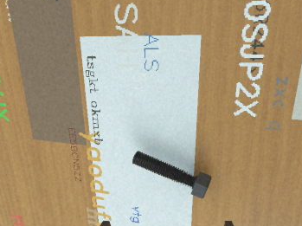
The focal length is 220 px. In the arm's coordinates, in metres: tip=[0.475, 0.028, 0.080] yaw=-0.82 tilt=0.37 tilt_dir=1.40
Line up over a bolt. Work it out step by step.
Bolt: pixel (174, 173)
Going straight down, the gripper lands at: (187, 183)
Offset right in the image ≈ -0.009 m
Offset up in the image ≈ 0.007 m
Image right, in the arm's axes = (cos(yaw), sin(yaw)) = (cos(-0.82), sin(-0.82)) = (0.682, -0.731)
Image up, in the arm's axes = (-sin(yaw), cos(yaw)) = (0.731, 0.682)
Move = offset right * image right + offset up * image up = -0.009 * (0.682, -0.731) + 0.007 * (0.731, 0.682) = (-0.001, 0.011) m
New position = tip + move = (0.475, 0.028) + (-0.001, 0.011) = (0.474, 0.039) m
Distance to move = sqrt((-0.001)^2 + 0.011^2) = 0.011 m
Lined up before moving (within 0.02 m)? 0.011 < 0.02, so yes
